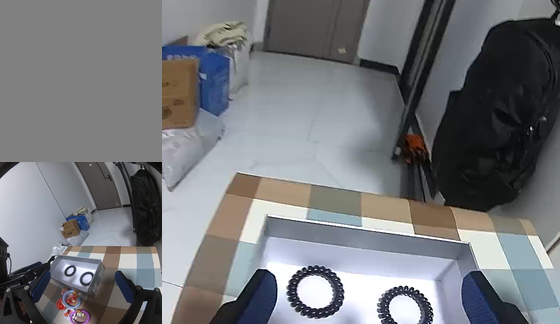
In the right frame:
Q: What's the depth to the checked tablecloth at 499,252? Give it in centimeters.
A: 31.9 cm
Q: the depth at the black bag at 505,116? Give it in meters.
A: 0.465 m
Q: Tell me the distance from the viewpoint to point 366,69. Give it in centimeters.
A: 242.7 cm
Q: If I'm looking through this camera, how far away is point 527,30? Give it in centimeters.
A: 42.5 cm
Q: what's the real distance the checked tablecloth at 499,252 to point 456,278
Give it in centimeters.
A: 12.4 cm
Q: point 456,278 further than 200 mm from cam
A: yes
